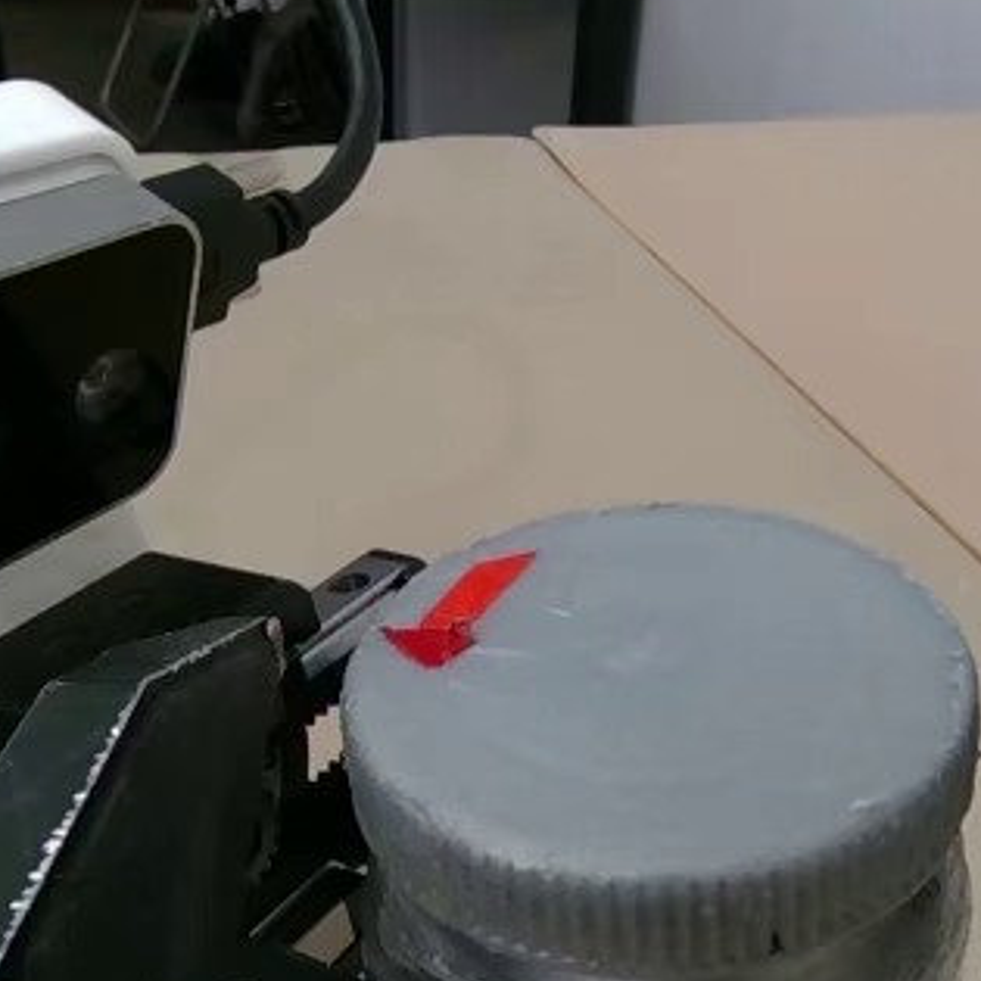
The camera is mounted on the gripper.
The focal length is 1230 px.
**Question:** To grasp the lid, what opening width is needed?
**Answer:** Something like 4.7 centimetres.

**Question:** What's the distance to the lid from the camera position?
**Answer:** Depth: 9.5 centimetres.

